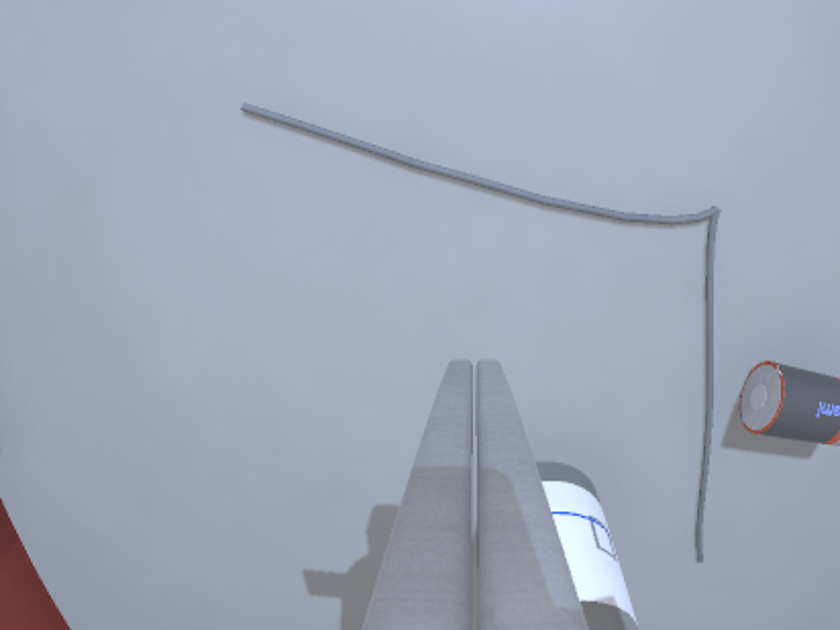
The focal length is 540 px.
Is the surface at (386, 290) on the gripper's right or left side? With the gripper as reference, the surface at (386, 290) sits to the left.
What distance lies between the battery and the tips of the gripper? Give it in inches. The battery is located 6.1 in from the end effector's fingertips.
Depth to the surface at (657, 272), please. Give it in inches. The surface at (657, 272) sits 8.4 in from the camera.
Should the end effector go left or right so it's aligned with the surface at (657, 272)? The side of the gripper that the surface at (657, 272) is on is the right.
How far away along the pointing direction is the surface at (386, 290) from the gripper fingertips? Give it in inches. The along-axis distance from the fingertips to the surface at (386, 290) works out to 3.2 in.
